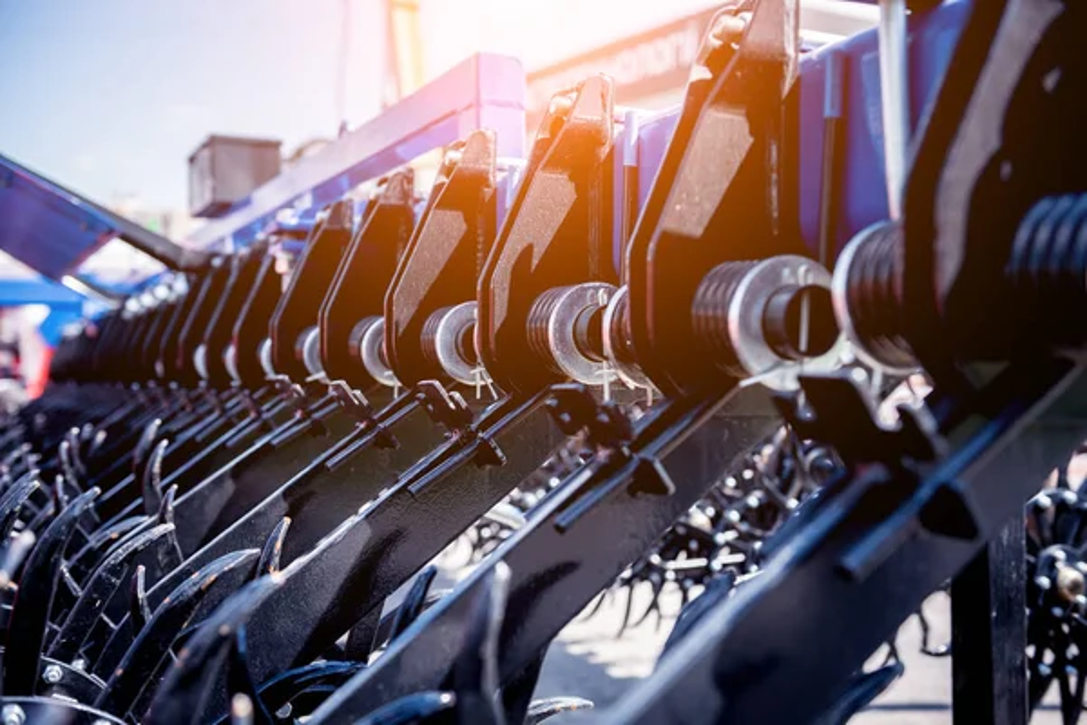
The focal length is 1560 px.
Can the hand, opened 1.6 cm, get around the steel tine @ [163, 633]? No.
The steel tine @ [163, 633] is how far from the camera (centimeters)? 140.3 cm.
